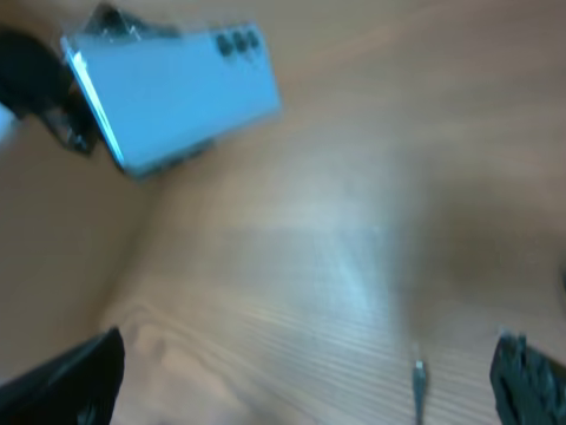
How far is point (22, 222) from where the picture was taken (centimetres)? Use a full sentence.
Point (22, 222) has a depth from the camera of 88.1 centimetres.
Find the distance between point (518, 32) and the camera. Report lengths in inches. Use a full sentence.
In this image, the depth of point (518, 32) is roughly 18.2 inches.
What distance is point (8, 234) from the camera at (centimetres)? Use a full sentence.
Relative to the camera, point (8, 234) sits at a depth of 86.5 centimetres.
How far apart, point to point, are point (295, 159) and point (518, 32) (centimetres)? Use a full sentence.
From point (295, 159) to point (518, 32) it is 37.5 centimetres.
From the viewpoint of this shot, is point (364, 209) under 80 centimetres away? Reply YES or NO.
YES
